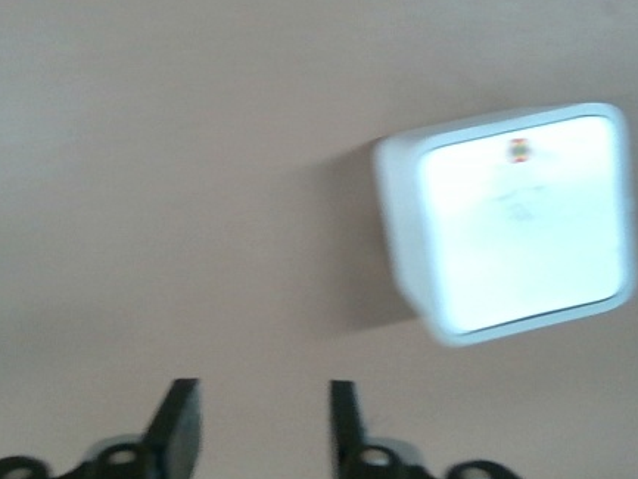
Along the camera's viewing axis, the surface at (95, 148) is 0.452m out.
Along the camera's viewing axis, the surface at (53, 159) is 0.450m out.
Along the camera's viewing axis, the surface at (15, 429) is 0.497m out.
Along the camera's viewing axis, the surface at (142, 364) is 0.499m out.
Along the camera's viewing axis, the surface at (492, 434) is 0.562m out.
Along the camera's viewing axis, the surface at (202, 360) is 0.506m out.
